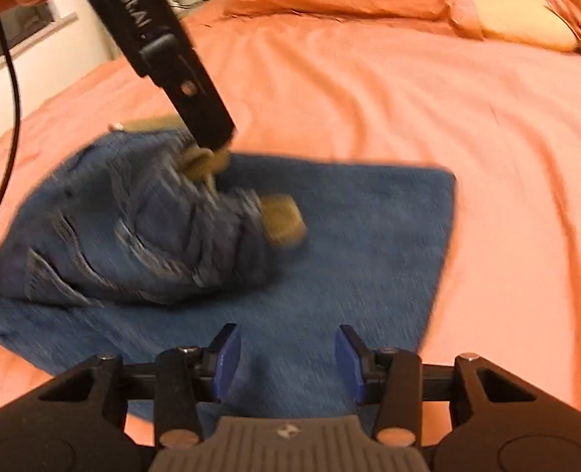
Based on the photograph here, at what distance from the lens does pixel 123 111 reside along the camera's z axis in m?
0.61

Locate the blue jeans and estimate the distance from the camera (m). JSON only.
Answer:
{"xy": [342, 233], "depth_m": 0.300}

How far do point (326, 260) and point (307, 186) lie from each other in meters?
0.09

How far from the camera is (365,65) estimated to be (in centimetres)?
51.2

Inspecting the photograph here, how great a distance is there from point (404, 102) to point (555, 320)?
12.30 inches

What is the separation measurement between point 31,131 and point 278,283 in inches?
32.71

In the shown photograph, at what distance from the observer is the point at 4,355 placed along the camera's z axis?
280mm

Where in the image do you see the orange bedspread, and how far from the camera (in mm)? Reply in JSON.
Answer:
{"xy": [515, 149], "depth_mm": 324}

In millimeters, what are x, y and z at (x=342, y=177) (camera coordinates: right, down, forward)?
(49, -55, 345)

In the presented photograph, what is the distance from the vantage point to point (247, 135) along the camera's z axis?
1.462 ft

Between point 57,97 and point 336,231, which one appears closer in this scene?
point 336,231

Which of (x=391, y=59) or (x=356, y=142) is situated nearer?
(x=356, y=142)

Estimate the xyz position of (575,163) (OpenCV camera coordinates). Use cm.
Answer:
(29.5, -7.8, 29.3)

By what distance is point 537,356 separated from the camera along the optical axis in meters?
0.19

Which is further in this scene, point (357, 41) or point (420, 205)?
point (357, 41)

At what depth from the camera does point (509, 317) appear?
219 mm

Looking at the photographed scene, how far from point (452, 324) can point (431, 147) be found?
0.20 meters

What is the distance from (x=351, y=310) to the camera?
9.77 inches

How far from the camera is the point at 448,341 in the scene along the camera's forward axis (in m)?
0.22
